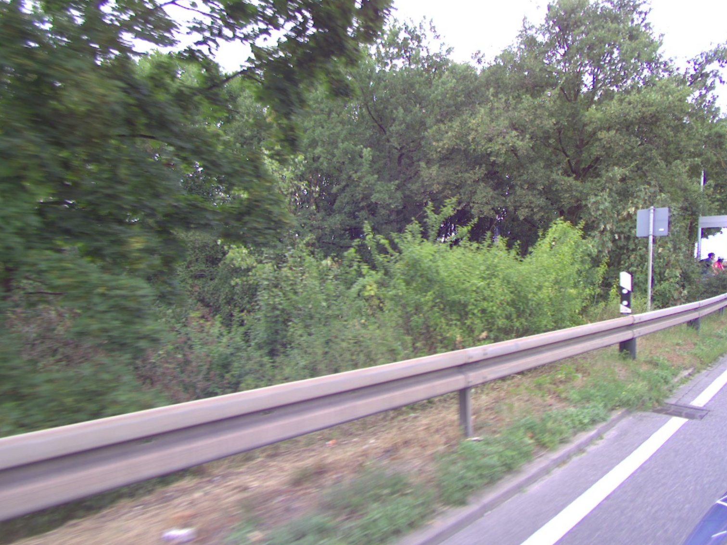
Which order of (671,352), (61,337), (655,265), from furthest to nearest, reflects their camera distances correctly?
(61,337) → (655,265) → (671,352)

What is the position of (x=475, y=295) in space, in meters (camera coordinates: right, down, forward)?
(1.83, 0.36, 7.92)

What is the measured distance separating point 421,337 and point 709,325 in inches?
242

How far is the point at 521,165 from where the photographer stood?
49.9 feet

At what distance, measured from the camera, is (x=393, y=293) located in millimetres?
7797

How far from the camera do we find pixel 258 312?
40.0ft

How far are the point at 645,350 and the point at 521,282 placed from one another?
6.79ft

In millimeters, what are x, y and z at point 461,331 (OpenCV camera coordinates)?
(1518, 875, 7467)

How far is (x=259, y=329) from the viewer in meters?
10.7

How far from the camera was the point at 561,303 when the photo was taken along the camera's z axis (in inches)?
371

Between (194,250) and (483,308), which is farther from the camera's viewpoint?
(483,308)

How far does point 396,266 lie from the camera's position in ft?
29.2

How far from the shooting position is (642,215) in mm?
10826

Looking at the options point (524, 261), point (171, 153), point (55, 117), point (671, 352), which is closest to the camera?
point (55, 117)

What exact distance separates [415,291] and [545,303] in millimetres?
2316

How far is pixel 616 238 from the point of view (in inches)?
511

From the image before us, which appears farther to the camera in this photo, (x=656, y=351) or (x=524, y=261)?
(x=524, y=261)

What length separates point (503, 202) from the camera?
49.1 feet

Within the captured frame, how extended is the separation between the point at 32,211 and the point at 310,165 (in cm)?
1678

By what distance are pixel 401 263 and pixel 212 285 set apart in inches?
682

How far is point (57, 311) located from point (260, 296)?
9.16 meters

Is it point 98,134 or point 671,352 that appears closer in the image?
point 98,134

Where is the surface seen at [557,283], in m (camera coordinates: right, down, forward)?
(3.95, 0.20, 9.87)
